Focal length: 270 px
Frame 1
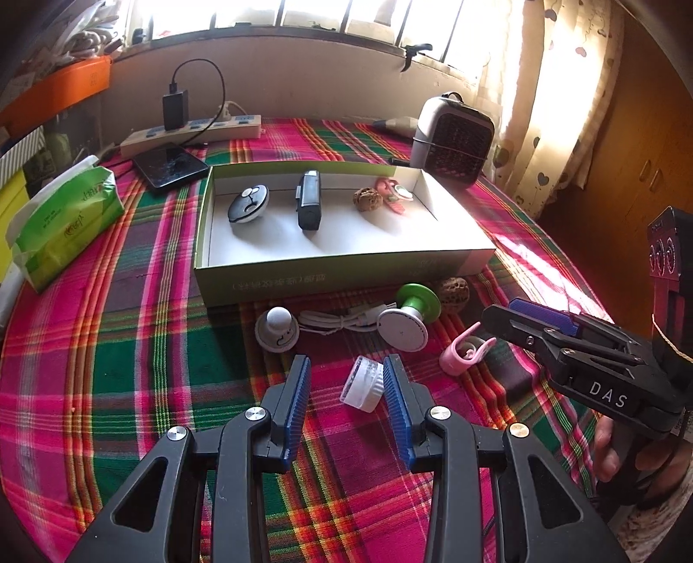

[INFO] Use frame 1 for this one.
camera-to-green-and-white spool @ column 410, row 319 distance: 14.7 cm
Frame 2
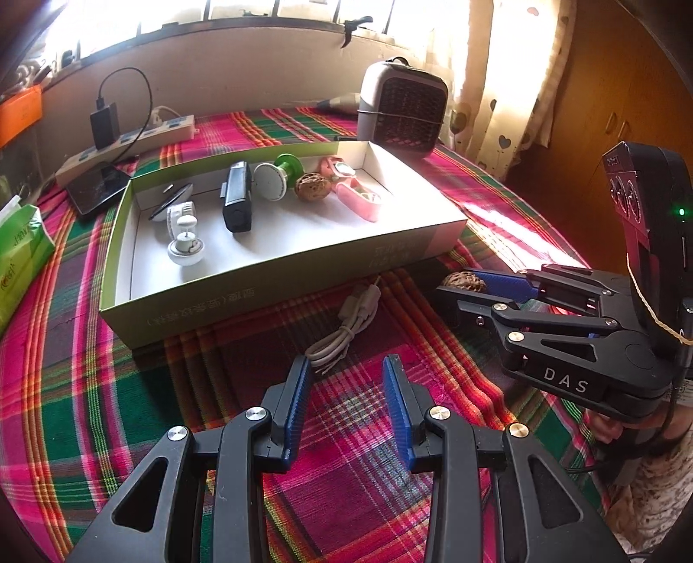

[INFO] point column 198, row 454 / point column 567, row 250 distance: 43.6 cm
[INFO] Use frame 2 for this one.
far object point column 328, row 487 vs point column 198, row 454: Point column 328, row 487
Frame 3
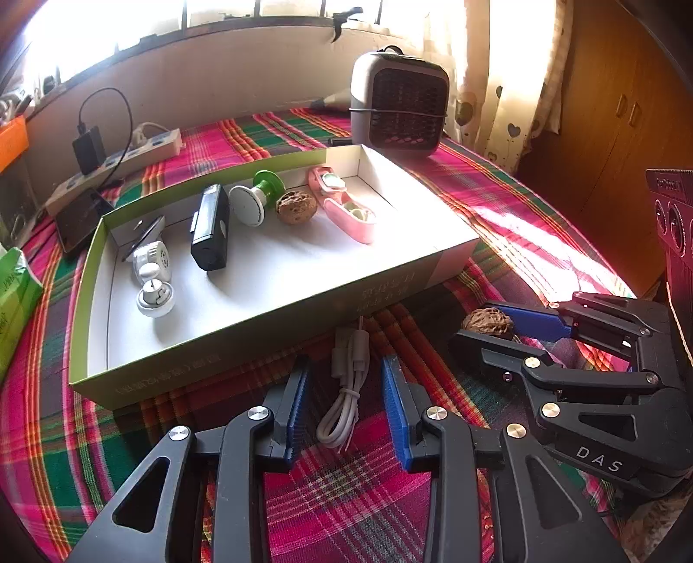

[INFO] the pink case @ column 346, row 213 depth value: 17.7 cm
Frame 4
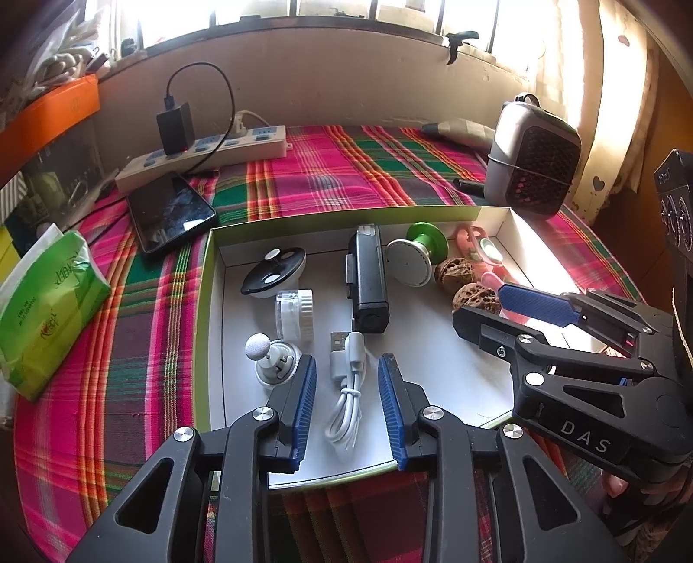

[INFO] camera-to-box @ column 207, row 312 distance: 12.4 cm
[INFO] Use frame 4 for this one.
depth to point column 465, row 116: 45.1 cm
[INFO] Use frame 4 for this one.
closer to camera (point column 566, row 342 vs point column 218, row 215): Point column 566, row 342
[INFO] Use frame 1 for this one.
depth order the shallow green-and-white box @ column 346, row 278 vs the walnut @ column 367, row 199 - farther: The walnut
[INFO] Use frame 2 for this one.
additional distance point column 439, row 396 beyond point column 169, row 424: 3.4 cm
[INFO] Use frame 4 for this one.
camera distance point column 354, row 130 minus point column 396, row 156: 6.4 cm
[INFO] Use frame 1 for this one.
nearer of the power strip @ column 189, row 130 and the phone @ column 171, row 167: The phone
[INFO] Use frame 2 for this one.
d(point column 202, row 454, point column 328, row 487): 6.0 cm
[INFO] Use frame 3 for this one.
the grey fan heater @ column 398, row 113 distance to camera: 23.8 cm
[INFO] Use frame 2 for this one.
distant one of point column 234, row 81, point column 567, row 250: Point column 234, row 81
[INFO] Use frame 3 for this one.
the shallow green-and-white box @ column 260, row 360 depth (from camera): 12.5 cm
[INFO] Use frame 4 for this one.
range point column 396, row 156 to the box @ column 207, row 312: 31.4 cm
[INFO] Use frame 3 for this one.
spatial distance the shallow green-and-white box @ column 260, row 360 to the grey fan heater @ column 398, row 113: 27.5 cm
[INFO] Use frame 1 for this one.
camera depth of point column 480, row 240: 22.7 cm
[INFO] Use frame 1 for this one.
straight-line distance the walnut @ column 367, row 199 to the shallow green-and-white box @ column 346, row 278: 10.4 cm
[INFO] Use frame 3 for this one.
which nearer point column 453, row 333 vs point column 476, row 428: Point column 476, row 428
